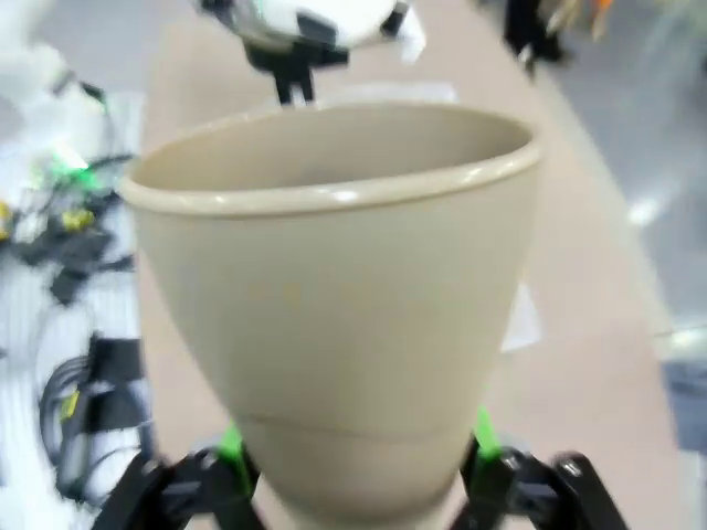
3D dist point (607, 182) to point (193, 29): 169.4 cm
point (607, 182) depth estimate: 150.9 cm
depth at point (17, 215): 53.4 cm
camera depth of point (48, 133): 48.7 cm
deeper object, point (69, 455) vs point (18, 310): point (18, 310)
point (54, 281) depth: 52.4 cm
point (193, 29) depth value: 54.1 cm
